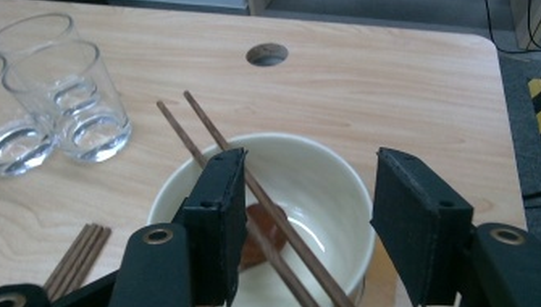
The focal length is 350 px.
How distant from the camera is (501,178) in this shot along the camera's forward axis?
26.5cm

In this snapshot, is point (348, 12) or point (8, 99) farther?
point (348, 12)

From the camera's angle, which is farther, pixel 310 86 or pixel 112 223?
pixel 310 86

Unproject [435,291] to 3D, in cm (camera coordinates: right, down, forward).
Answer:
(3.5, 2.9, 7.2)

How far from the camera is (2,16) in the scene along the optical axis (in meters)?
0.55

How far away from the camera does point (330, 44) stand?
0.41 metres

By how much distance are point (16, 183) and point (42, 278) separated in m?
0.11

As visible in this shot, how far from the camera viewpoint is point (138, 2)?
69.93 inches

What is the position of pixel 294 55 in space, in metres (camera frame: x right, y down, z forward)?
(0.028, -0.113, 0.404)

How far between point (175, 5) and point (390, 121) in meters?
1.67

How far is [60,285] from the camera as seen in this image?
24.2cm

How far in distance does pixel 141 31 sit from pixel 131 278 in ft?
1.59

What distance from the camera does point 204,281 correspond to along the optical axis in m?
0.07

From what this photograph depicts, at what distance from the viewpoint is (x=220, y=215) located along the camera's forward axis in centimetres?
7.1

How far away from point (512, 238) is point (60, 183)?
33.4cm

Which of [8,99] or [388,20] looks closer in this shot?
[8,99]

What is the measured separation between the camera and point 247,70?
1.290ft

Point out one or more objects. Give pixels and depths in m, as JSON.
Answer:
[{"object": "bowl", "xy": [320, 194], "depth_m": 0.225}]
